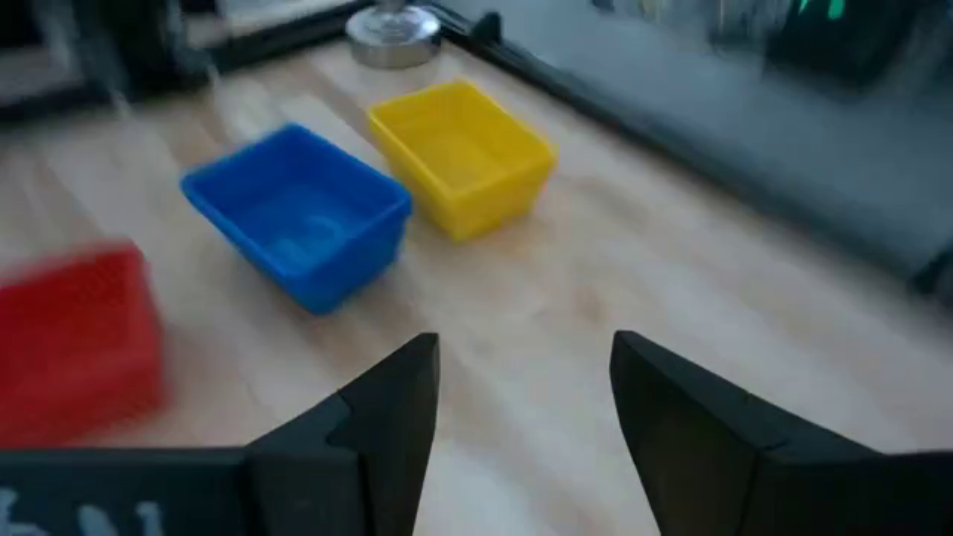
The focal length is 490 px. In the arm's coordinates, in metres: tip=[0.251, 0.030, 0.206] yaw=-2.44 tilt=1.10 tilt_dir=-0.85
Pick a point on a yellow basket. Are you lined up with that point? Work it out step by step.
Yellow basket: pixel (471, 161)
Where the gripper would land if lowered straight down: below the picture
Offset right in the picture ≈ -0.028 m
Offset up in the picture ≈ 0.372 m
Picture right, in the arm's axes = (cos(yaw), sin(yaw)) = (cos(-2.44), sin(-2.44)) = (-0.764, -0.645)
Picture up, in the arm's axes = (-sin(yaw), cos(yaw)) = (0.645, -0.764)
Move = offset right × picture right + offset up × picture up = -0.028 × (-0.764, -0.645) + 0.372 × (0.645, -0.764) = (0.261, -0.266) m
Target = tip + move = (0.251, 0.030) + (0.261, -0.266) = (0.512, -0.236) m
Distance to move = √(0.261² + (-0.266)²) = 0.373 m
Lined up (within 0.02 m)? 0.373 ≥ 0.02, so no
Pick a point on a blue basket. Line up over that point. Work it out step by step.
Blue basket: pixel (303, 206)
Where the gripper would land if lowered straight down: below the picture
Offset right in the picture ≈ -0.190 m
Offset up in the picture ≈ 0.305 m
Picture right, in the arm's axes = (cos(yaw), sin(yaw)) = (cos(-2.44), sin(-2.44)) = (-0.764, -0.645)
Picture up, in the arm's axes = (-sin(yaw), cos(yaw)) = (0.645, -0.764)
Move = offset right × picture right + offset up × picture up = -0.190 × (-0.764, -0.645) + 0.305 × (0.645, -0.764) = (0.342, -0.110) m
Target = tip + move = (0.251, 0.030) + (0.342, -0.110) = (0.593, -0.080) m
Distance to move = √(0.342² + (-0.110)²) = 0.359 m
Lined up before moving (within 0.02 m)? 0.359 ≥ 0.02, so no
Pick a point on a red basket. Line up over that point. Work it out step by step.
Red basket: pixel (81, 334)
Where the gripper would land if lowered straight down: below the picture
Offset right in the picture ≈ -0.318 m
Offset up in the picture ≈ 0.148 m
Picture right, in the arm's axes = (cos(yaw), sin(yaw)) = (cos(-2.44), sin(-2.44)) = (-0.764, -0.645)
Picture up, in the arm's axes = (-sin(yaw), cos(yaw)) = (0.645, -0.764)
Move = offset right × picture right + offset up × picture up = -0.318 × (-0.764, -0.645) + 0.148 × (0.645, -0.764) = (0.338, 0.092) m
Target = tip + move = (0.251, 0.030) + (0.338, 0.092) = (0.589, 0.122) m
Distance to move = √(0.338² + 0.092²) = 0.350 m
Lined up before moving (within 0.02 m)? 0.350 ≥ 0.02, so no
